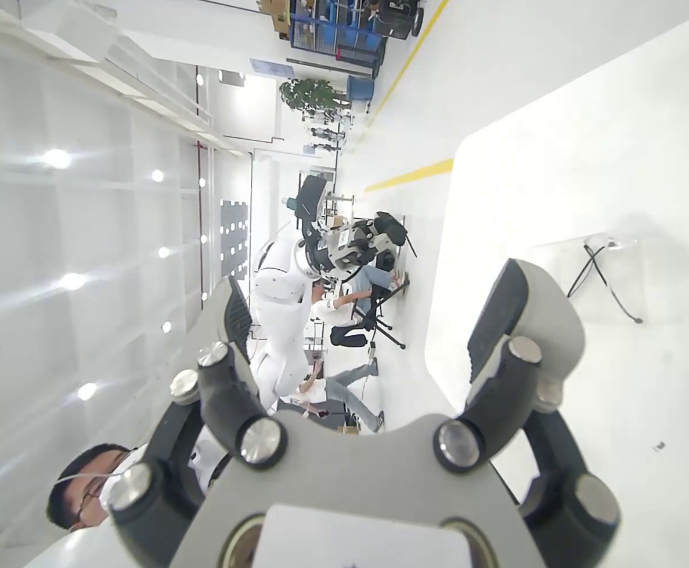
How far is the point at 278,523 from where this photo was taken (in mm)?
51

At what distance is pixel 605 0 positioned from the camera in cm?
79.0

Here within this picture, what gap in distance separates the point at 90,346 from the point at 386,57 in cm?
639.8

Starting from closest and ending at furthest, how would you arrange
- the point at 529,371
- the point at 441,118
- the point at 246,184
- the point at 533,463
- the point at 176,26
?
1. the point at 529,371
2. the point at 533,463
3. the point at 441,118
4. the point at 176,26
5. the point at 246,184

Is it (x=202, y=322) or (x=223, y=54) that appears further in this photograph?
(x=223, y=54)

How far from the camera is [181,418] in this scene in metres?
0.080

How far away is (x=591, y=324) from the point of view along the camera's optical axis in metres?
0.281

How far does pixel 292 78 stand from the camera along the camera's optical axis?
4.750 meters

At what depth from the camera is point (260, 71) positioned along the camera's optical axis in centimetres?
465.4

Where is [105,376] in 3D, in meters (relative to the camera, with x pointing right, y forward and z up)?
(-3.567, 4.341, -1.352)

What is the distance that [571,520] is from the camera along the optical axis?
0.190 feet

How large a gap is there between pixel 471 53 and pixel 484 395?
96.87 inches

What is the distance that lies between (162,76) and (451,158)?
5.883 m

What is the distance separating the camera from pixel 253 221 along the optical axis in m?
6.810

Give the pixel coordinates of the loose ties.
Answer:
(600, 279)

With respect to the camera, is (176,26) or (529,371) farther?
(176,26)

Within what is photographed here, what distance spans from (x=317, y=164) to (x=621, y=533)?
24.939 feet

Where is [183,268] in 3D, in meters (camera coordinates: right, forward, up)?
(-3.427, 5.813, 0.383)
